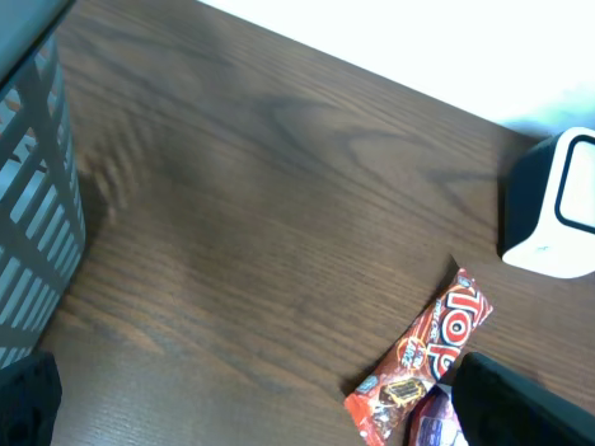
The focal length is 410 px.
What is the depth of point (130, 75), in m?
0.40
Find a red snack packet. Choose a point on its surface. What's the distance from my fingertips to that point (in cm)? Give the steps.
Where the fingertips would meet: at (251, 375), depth ≈ 9.5 cm
Red snack packet: at (424, 353), depth ≈ 34.7 cm
Forward = object depth - fingertip depth = 34.7 - 9.5 = 25.2 cm
Right of the fingertips ≈ 14.3 cm
Down from the fingertips ≈ 7.1 cm
Distance = sqrt(forward^2 + right^2 + down^2) = sqrt(25.2^2 + 14.3^2 + 7.1^2) = 29.8 cm
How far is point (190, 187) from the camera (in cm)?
37.3
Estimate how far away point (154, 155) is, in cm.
37.6
